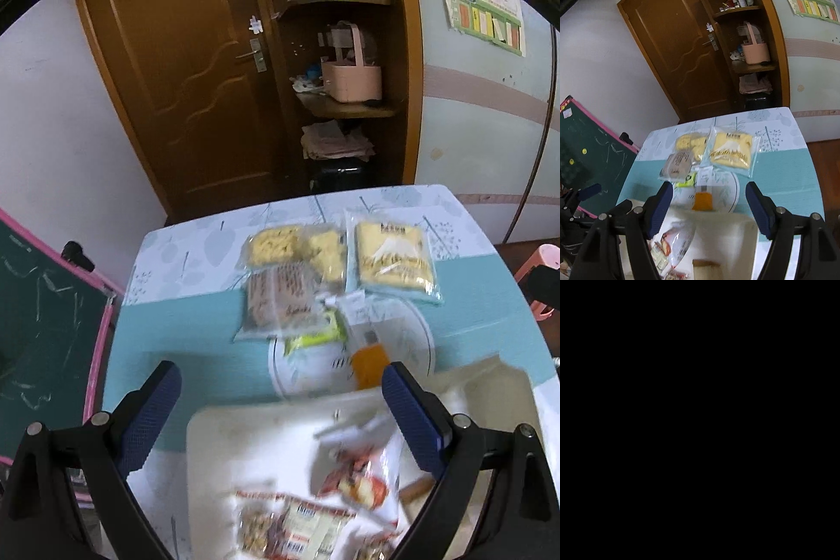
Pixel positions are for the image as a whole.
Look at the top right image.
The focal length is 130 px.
Prompt: Straight-line distance, the point at x=678, y=110 to the yellow packet at pixel x=731, y=153?
Response: 159.3 cm.

Prompt: Which is more close to camera, the yellow packet at pixel x=731, y=153 or the point at x=678, y=110?
Response: The yellow packet at pixel x=731, y=153.

Prompt: Which is the closer of the two, the point at x=725, y=158 or the point at x=637, y=168?
Response: The point at x=725, y=158.

